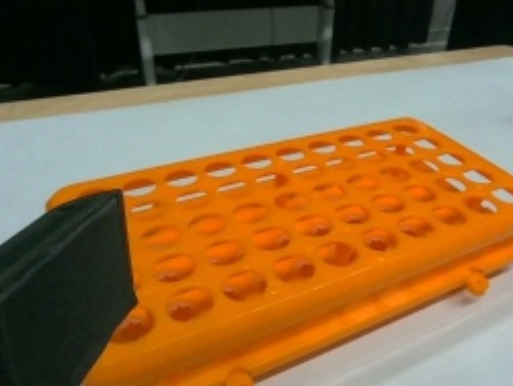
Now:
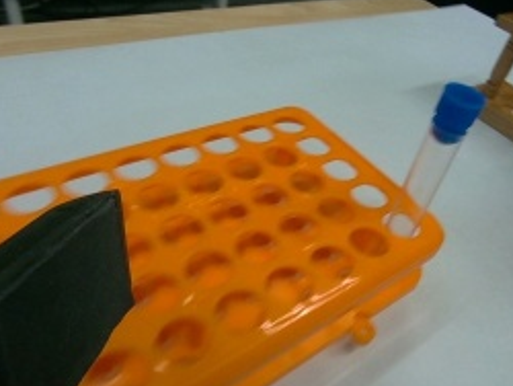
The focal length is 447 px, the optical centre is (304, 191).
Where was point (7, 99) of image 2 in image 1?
[182, 128]
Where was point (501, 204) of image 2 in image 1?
out of view
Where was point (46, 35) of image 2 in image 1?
[201, 89]
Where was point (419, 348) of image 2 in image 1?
out of view
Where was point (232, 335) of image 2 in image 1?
[373, 254]
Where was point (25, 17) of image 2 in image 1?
hidden
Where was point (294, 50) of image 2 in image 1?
[400, 90]
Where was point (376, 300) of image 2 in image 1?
[487, 260]
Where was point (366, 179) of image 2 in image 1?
[473, 166]
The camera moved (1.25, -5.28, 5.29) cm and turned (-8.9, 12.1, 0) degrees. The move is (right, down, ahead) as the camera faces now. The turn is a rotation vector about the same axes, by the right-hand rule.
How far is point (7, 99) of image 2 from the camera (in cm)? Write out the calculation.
Same point in image 1: (182, 128)
Lens distortion: small
With the camera's turn undone = (182, 128) rotated by (8.9, -12.1, 0) degrees = (66, 46)
Parallax in x = 66 - 7 = 59 px
Pixels from centre = 66 - 304 = -238 px
Depth = (focal length * move right - pixels from centre * move ahead) / parallax = (447 * 1.25 - (-238) * 5.29) / 59 = (558.75 - (-1259.02)) / 59 = 1817.77 / 59 = 30.8 cm
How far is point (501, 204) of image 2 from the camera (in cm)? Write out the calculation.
Same point in image 1: out of view, so can't triangulate
Depth ≈ 31.6 cm
